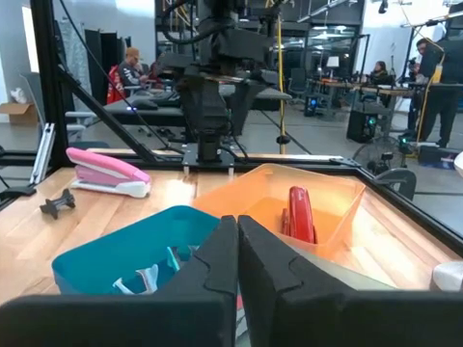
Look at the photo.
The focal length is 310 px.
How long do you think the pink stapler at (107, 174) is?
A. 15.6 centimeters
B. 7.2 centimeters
A
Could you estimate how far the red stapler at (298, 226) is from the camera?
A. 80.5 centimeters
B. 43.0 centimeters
B
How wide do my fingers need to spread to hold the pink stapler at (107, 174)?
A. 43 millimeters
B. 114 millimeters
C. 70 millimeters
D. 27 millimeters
C
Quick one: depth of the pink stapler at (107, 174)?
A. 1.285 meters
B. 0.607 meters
B
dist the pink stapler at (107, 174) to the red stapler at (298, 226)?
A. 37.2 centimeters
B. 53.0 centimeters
A
